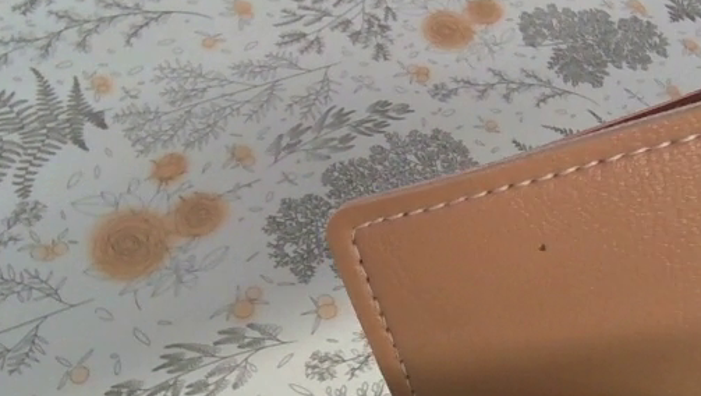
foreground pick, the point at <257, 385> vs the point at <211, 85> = The point at <257, 385>.
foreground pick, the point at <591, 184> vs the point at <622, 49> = The point at <591, 184>.
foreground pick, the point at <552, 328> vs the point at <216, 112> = The point at <552, 328>.
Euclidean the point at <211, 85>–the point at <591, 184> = 38 centimeters.
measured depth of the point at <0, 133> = 40 centimeters.
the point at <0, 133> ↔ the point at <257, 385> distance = 23 centimeters.
